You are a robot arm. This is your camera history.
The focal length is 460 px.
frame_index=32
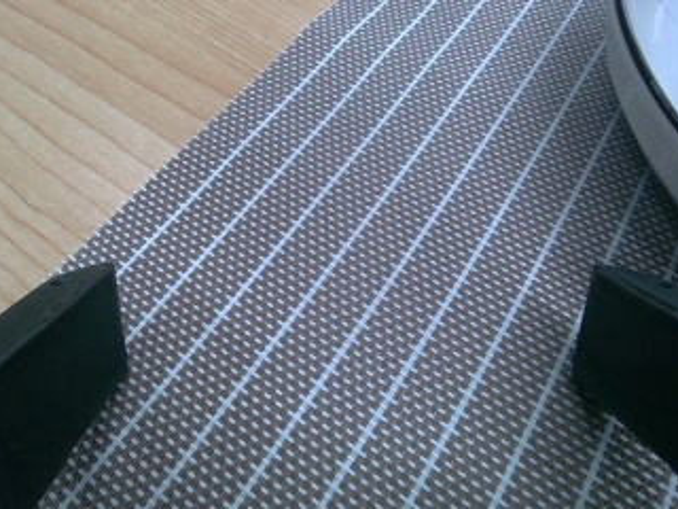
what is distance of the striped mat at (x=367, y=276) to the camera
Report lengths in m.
Roughly 0.10 meters.
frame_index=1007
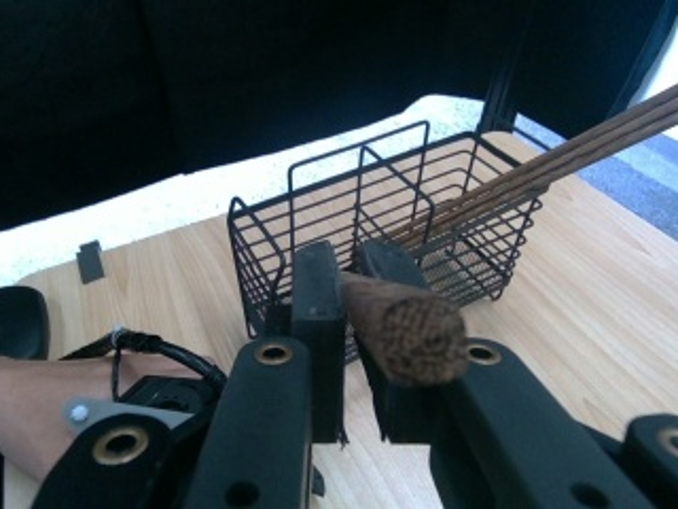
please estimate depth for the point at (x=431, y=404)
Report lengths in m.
About 0.08 meters.
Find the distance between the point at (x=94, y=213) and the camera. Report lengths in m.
1.46 meters.
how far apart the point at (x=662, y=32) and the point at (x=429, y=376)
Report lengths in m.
Looks like 1.74 meters.
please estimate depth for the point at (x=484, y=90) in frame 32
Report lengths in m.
It's roughly 0.13 meters from the lens.
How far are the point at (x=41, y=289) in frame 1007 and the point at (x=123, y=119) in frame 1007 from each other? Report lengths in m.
0.81 meters
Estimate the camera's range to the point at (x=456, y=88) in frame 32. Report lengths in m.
Somewhere near 0.13 meters.
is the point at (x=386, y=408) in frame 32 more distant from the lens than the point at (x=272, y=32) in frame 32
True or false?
False.
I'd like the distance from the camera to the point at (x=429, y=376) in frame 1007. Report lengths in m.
Around 0.07 meters.
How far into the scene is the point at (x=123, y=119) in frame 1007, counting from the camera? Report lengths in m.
I'd say 1.09 meters.
